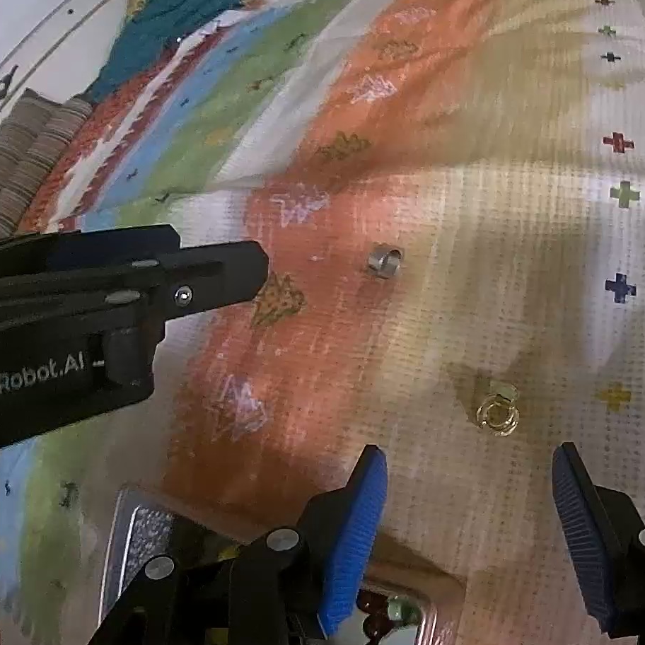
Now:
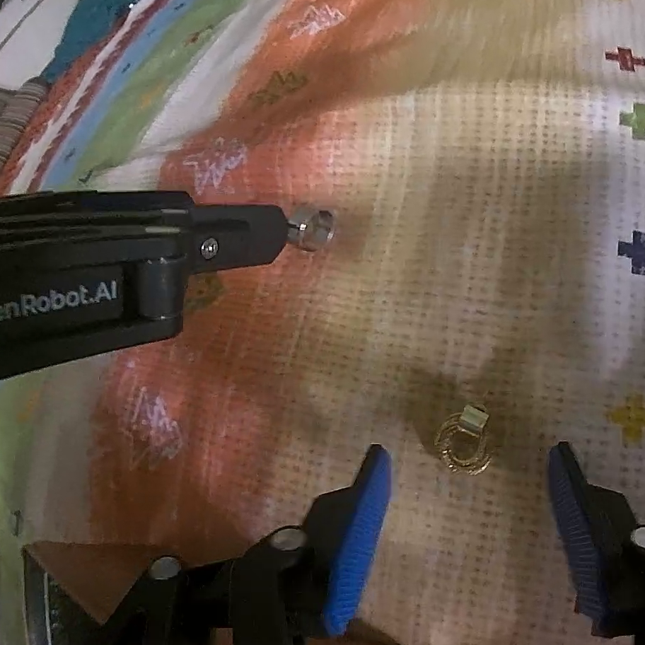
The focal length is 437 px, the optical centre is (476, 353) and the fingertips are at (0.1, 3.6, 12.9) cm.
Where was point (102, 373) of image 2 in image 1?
[188, 362]
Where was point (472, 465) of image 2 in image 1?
[504, 428]
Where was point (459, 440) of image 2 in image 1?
[495, 411]
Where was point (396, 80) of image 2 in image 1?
[446, 153]
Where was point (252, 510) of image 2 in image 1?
[330, 466]
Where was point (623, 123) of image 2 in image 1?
[612, 196]
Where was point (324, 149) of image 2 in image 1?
[393, 203]
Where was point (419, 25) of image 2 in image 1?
[460, 105]
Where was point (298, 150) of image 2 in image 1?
[372, 202]
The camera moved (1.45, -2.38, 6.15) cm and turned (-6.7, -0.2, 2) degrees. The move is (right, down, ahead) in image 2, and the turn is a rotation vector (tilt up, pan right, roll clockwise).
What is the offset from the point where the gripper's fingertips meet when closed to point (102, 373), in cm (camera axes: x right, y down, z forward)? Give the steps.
Same point in image 1: (188, 362)
Lens distortion: too large to triangulate
Estimated depth ≈ 15.5 cm
Right of the camera ≈ -18.4 cm
Down from the camera ≈ 1.0 cm
Offset = (right, down, depth) - fingertips = (-18.4, 1.0, 15.5) - (0.1, 3.6, 12.9) = (-18.5, -2.6, 2.6) cm
Is that point where the fingertips would close? no
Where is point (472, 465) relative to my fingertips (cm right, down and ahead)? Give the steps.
Same point in image 1: (504, 428)
Lens distortion: small
Corrected for the turn = (504, 428) rotated by (6.7, 0.2, -2) degrees = (507, 375)
Disparity in y = 375 - 465 = -90 px
Pixels from centre = 375 - 353 = 22 px
Depth = (focal length · move down - pixels from centre · move ahead) / disparity = (437 · (-2.38) - 22 · 6.15) / (-90) = (-1040.06 - 135.3) / (-90) = -1175.36 / (-90) = 13.1 cm
Right of the camera = (x - centre x) · depth / focal length = (472 - 476) · 13.1 / 437 = -0.1 cm
Down from the camera = (y - centre y) · depth / focal length = (465 - 353) · 13.1 / 437 = 3.4 cm
Offset = (right, down, depth) - fingertips = (-0.1, 3.4, 13.1) - (0.1, 3.6, 12.9) = (-0.2, -0.2, 0.2) cm
Is that point where the fingertips would close? yes
